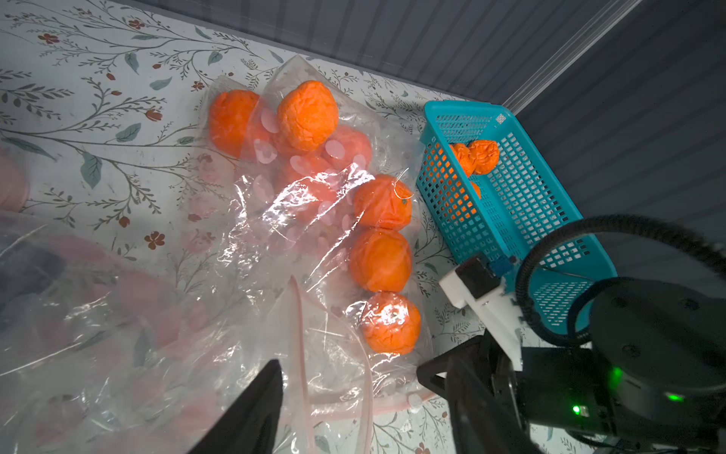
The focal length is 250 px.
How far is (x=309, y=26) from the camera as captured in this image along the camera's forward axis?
0.470 metres

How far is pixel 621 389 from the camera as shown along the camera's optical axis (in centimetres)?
14.9

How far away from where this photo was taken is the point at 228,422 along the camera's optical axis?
0.215ft

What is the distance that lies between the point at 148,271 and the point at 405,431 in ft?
0.996

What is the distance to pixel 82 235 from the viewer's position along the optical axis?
0.228 m

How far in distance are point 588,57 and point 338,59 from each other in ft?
2.115

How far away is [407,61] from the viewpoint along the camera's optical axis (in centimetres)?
59.0

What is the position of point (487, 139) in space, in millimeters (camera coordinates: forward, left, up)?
(533, -261, 170)

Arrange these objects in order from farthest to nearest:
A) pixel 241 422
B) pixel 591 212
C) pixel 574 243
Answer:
pixel 591 212, pixel 574 243, pixel 241 422

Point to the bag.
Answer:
(274, 219)

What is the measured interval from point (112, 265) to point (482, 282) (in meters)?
0.329

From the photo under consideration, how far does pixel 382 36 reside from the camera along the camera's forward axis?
0.523 metres

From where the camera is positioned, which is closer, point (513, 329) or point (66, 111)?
point (513, 329)

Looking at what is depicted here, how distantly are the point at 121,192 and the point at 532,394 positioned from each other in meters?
0.415

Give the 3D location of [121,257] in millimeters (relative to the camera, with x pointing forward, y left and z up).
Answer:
(233, 222, -27)

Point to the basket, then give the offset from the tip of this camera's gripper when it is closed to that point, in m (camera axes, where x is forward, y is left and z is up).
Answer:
(522, 205), offset (0.413, -0.318, 0.090)

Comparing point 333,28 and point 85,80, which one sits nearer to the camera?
point 85,80

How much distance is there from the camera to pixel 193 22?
1.278 ft

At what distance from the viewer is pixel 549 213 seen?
1.583 feet
